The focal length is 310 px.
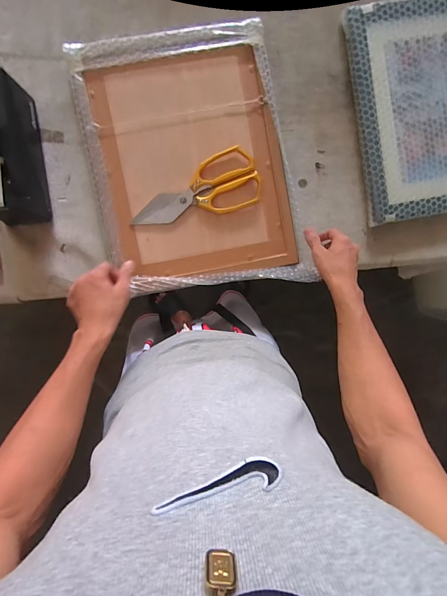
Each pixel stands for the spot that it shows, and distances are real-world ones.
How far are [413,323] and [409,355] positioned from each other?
15.0cm

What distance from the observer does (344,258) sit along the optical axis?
491mm

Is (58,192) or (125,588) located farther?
(58,192)

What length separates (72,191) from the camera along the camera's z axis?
21.52 inches

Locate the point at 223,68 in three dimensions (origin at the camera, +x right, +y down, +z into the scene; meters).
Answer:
(0.000, -0.383, 0.524)

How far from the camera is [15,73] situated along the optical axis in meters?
0.525

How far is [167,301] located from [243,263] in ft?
2.582

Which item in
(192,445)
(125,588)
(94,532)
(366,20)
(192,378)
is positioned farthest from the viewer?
(366,20)

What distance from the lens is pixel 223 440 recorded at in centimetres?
24.6

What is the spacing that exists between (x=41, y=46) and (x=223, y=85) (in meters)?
0.312

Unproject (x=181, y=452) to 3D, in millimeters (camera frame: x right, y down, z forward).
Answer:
(-31, 113, 228)

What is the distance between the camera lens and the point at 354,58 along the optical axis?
0.538 meters

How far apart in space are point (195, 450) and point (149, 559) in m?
0.080

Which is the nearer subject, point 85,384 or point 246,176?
point 85,384

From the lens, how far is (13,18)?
0.519 meters

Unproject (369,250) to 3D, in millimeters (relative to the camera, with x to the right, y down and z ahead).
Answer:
(274, -89, 590)

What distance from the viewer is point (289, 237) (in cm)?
56.0

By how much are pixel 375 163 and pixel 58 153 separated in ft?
1.810

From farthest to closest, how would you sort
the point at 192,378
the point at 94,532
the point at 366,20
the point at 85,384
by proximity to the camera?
the point at 366,20, the point at 85,384, the point at 192,378, the point at 94,532

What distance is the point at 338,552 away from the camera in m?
0.153

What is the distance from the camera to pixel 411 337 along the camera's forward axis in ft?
4.728

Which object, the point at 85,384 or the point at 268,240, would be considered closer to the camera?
the point at 85,384

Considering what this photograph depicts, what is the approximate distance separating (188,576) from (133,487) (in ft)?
0.243
